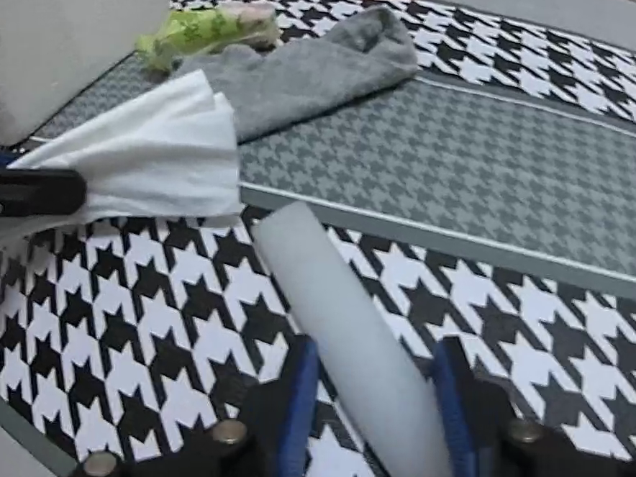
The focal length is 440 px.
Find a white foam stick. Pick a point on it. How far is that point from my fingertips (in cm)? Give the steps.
Where the fingertips would meet: at (378, 355), depth ≈ 12.9 cm
White foam stick: at (392, 405), depth ≈ 10.9 cm
Forward = object depth − fingertip depth = 10.9 − 12.9 = -2.0 cm
Right of the fingertips ≈ 0.3 cm
Down from the fingertips ≈ 0.8 cm
Total distance = √(forward² + right² + down²) = √((-2.0)² + 0.3² + 0.8²) = 2.2 cm
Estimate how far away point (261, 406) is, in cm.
8.7
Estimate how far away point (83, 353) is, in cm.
12.7
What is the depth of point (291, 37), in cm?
27.4
